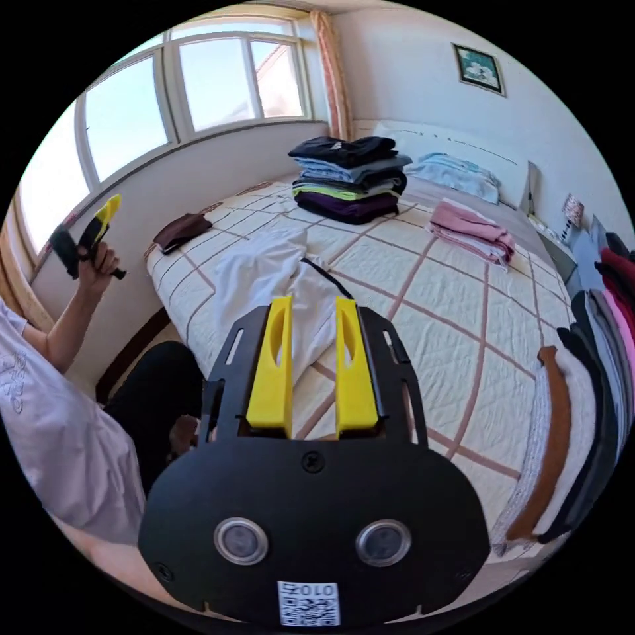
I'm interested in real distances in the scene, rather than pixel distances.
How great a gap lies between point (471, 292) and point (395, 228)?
13.04 inches

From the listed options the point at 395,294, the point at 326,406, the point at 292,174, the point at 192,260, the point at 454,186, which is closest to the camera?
the point at 326,406

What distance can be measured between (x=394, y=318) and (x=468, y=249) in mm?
415

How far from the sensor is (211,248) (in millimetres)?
602

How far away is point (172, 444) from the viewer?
435 mm

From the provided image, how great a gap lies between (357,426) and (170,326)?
1757mm

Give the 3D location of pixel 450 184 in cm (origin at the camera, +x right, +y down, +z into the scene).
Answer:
(101.2, -108.7, 97.0)

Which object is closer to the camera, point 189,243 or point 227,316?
point 227,316

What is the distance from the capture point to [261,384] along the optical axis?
0.233 ft

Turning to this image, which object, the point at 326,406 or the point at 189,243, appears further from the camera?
the point at 189,243

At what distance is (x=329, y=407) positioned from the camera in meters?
0.25

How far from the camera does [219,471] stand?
0.131 feet

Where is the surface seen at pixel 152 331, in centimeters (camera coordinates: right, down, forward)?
(-140.0, 5.3, 119.6)

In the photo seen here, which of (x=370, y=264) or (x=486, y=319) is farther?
(x=370, y=264)

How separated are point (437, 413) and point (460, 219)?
1.995 feet

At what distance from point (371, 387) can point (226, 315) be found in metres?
0.37

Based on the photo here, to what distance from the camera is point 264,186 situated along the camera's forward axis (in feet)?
3.64

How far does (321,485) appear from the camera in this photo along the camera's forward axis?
1.57 inches

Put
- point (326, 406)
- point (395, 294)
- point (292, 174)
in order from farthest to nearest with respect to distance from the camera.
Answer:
point (292, 174)
point (395, 294)
point (326, 406)

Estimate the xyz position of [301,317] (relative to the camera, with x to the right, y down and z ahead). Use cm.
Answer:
(-3.1, -1.4, 33.5)

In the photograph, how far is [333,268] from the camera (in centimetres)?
43.7

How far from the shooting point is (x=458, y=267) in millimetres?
407

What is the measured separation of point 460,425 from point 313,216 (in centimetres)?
75.8
